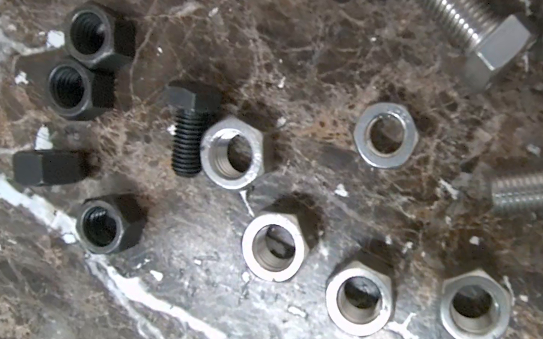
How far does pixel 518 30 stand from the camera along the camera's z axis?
0.342 ft

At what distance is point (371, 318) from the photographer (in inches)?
5.50

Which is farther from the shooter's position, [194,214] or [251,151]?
[194,214]

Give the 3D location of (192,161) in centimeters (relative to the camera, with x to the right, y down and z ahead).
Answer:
(-2.7, -0.3, 16.1)

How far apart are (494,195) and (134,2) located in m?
0.152

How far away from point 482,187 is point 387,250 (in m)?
0.041

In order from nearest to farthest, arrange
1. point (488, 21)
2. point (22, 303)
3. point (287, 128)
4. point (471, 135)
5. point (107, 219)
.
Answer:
point (488, 21) < point (471, 135) < point (287, 128) < point (107, 219) < point (22, 303)

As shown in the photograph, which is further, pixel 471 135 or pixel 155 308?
pixel 155 308

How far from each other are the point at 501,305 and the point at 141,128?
15.0 centimetres

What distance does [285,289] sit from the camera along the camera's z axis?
0.163 m

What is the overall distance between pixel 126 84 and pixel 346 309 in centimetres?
12.0

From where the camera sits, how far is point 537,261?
127 millimetres

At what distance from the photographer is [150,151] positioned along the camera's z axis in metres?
0.179

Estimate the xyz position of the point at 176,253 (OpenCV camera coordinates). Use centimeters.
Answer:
(-3.6, 3.2, 17.8)

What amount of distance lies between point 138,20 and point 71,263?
0.100 meters

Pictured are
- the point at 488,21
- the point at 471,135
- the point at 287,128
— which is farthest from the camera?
the point at 287,128

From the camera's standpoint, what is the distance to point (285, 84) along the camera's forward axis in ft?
0.511

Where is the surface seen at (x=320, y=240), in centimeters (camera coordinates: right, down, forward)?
(2.0, 2.6, 15.6)

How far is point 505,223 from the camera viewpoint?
0.428 feet

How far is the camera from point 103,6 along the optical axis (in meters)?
0.175

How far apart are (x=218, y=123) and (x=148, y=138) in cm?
3.9

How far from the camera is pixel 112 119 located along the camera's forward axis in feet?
0.602

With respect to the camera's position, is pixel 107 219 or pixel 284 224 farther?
pixel 107 219
